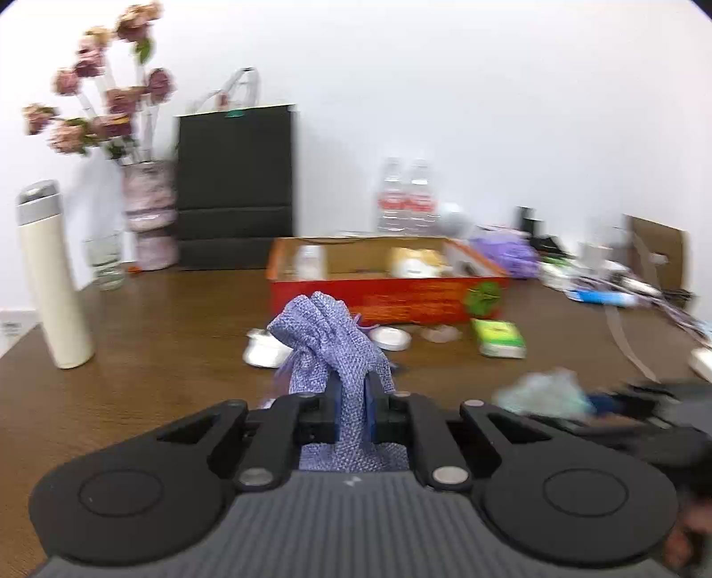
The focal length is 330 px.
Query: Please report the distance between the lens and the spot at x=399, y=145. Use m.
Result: I'd say 0.699 m.
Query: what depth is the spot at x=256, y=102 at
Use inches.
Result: Maybe 24.6 in.
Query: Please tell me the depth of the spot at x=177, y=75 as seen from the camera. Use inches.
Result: Looks like 22.2 in.
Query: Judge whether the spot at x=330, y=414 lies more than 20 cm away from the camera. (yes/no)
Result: No.
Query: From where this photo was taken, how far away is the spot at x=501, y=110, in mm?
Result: That's 677 mm.
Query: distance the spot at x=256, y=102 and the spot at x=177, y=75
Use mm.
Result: Best guess: 222 mm.
